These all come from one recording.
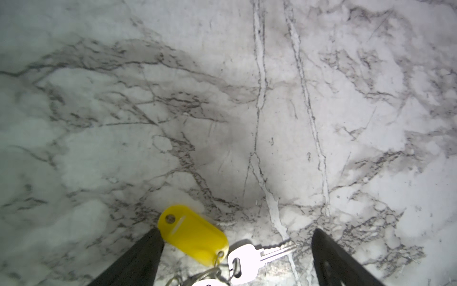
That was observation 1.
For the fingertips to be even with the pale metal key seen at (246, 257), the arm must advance 0.7 centimetres.
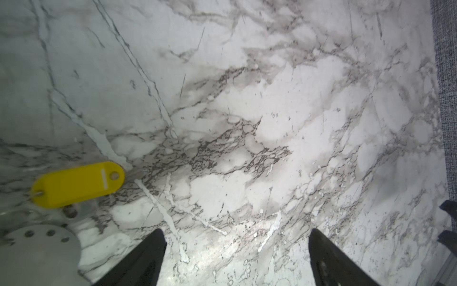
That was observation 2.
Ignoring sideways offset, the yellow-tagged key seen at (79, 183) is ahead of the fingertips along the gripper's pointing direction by 2.5 centimetres.
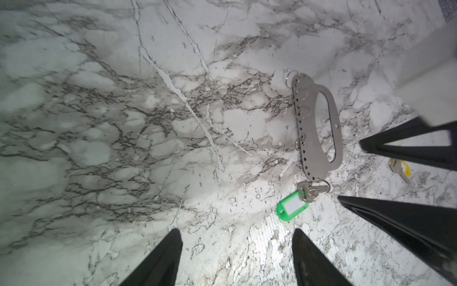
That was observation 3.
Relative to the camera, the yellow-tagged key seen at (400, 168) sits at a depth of 27.8 centimetres.
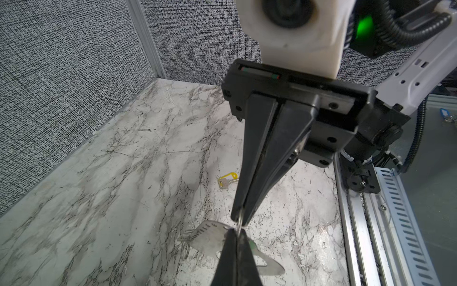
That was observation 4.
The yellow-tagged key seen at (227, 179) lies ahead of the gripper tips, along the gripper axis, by 24.7 centimetres.
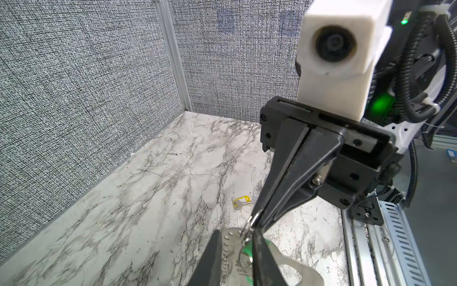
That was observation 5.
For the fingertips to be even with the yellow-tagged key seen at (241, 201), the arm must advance 26.6 centimetres.
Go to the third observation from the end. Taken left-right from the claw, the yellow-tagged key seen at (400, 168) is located 29.1 centimetres right.
